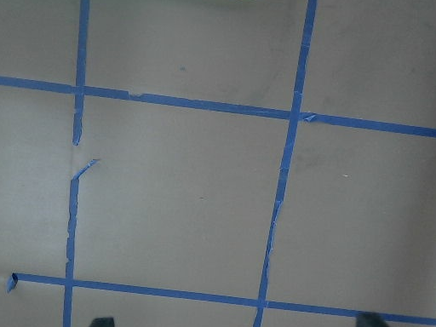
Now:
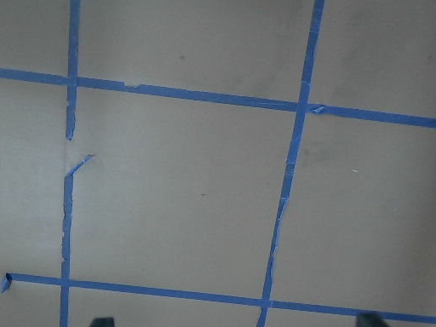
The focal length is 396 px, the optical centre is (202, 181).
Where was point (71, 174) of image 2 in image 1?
[77, 177]
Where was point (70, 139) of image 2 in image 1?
[76, 144]
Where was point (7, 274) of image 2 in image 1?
[13, 274]
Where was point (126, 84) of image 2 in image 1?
[130, 93]
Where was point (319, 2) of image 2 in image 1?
[310, 18]
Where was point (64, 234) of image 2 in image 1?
[69, 235]
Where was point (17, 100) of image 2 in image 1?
[28, 107]
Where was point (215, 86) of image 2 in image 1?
[213, 95]
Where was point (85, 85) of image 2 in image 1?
[92, 94]
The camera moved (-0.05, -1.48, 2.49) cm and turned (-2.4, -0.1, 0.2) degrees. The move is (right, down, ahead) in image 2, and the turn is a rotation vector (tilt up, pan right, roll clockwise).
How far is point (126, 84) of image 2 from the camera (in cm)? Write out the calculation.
In image 1: (130, 93)
Lens distortion: small
Corrected for the turn = (130, 93) rotated by (2.4, 0.1, -0.2) degrees = (130, 76)
Shift in y = 76 - 84 = -8 px, too small to triangulate
Depth by eye ≈ 41.1 cm
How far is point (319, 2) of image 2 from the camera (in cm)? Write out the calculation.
In image 1: (310, 18)
Lens distortion: small
Corrected for the turn = (310, 18) rotated by (2.4, 0.1, -0.2) degrees = (312, -2)
Shift in x = 312 - 319 = -7 px, too small to triangulate
Depth by eye ≈ 39.1 cm
